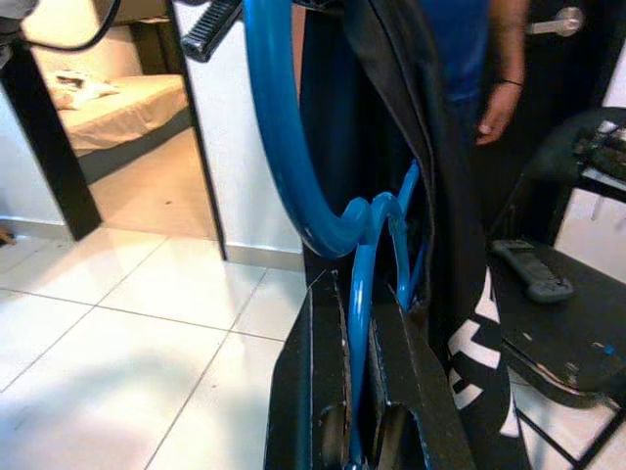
Input: Guess how far the spot at (574, 399) is from the lens.
Output: about 62.1 centimetres
Input: What's the z-distance of the spot at (348, 420) from the camera?
Output: about 6.4 centimetres
Input: What's the range from the camera to the spot at (565, 162)?
Output: about 83.1 centimetres
Input: does the spot at (180, 403) sit further than 200 centimetres away from the lens
Write 1 for yes and 0 for no.
Output: 0
